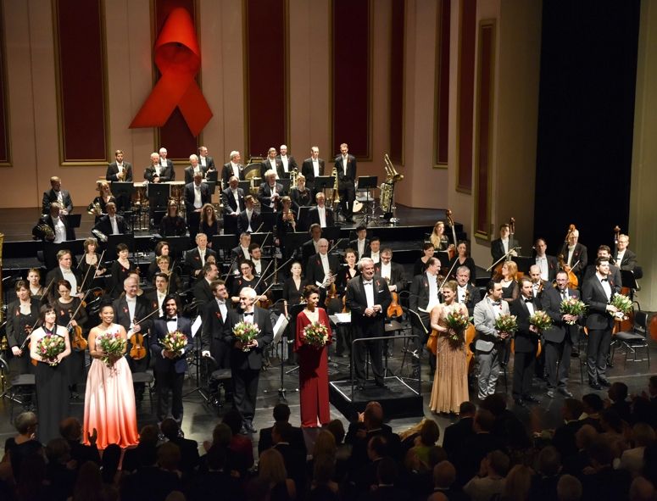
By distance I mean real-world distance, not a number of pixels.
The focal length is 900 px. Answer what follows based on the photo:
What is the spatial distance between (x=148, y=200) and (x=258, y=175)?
98.0 inches

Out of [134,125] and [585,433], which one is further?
[134,125]

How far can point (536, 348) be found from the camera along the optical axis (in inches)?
431

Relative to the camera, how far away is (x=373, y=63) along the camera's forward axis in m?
21.4

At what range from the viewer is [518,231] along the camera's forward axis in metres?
16.1

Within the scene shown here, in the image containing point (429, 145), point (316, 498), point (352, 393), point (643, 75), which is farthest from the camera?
point (429, 145)

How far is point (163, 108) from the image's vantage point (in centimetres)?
2039

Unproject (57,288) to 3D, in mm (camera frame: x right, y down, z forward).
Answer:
(-3535, 497, 11781)

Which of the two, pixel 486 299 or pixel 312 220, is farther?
pixel 312 220

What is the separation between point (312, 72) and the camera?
2130 cm

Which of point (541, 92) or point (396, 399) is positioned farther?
point (541, 92)

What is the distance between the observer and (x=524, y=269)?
13422 mm

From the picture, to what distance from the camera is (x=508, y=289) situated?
38.9 feet

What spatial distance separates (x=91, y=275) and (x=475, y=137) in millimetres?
7582

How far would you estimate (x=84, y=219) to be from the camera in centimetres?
1845

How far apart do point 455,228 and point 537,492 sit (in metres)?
11.9

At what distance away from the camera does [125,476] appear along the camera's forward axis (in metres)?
6.34

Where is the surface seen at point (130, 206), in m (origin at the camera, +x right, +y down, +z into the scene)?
(-3.60, -0.80, 16.42)

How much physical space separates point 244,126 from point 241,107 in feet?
1.50

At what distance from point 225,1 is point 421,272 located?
990cm

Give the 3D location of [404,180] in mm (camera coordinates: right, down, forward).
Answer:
(1776, -1638, 21047)

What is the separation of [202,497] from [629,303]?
720 cm

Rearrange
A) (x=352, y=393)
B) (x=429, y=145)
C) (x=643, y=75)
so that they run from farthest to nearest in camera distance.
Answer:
(x=429, y=145) → (x=643, y=75) → (x=352, y=393)
